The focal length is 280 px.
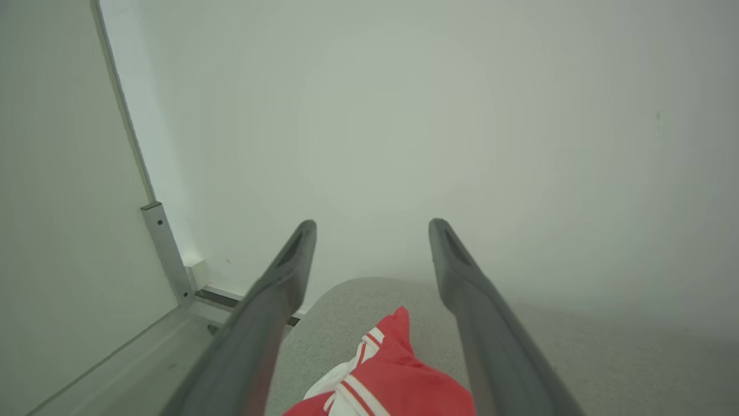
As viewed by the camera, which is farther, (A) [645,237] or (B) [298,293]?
(A) [645,237]

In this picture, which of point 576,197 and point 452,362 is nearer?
point 452,362

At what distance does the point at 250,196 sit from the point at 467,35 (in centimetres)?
56.5

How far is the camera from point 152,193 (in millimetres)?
718

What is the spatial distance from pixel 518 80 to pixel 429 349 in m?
0.410

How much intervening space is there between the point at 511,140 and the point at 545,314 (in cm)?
26.9

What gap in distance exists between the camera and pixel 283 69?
54.6cm

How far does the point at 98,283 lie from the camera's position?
602 millimetres

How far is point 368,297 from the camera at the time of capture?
417 millimetres

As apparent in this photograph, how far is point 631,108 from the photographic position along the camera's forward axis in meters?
0.380

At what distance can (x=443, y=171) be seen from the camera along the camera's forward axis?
1.654 feet

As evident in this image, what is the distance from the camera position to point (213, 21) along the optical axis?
56.4 centimetres

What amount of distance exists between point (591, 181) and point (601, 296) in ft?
0.692

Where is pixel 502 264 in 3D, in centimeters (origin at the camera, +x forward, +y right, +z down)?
(52.3, 24.8, 8.3)

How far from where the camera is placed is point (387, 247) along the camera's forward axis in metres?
0.598

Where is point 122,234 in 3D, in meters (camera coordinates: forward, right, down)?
(0.647, -0.599, 0.033)

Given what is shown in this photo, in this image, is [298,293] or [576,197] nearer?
[298,293]
